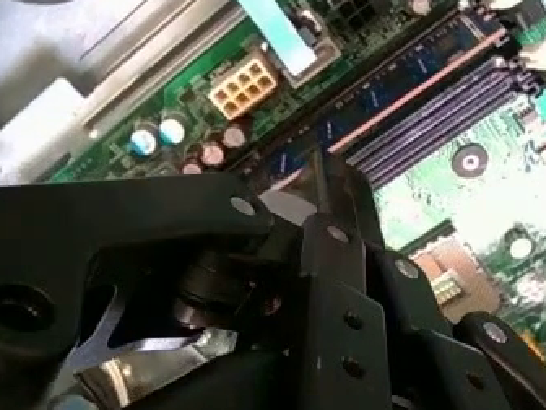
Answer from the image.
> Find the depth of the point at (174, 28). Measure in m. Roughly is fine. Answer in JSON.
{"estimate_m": 0.20}
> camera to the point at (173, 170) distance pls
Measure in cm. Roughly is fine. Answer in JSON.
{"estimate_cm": 21}
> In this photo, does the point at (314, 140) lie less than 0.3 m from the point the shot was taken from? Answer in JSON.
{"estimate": true}
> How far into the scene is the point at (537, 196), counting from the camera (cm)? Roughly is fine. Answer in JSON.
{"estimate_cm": 21}
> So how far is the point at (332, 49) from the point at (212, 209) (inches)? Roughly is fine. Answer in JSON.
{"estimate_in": 4}
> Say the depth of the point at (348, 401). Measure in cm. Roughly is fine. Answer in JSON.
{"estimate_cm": 7}
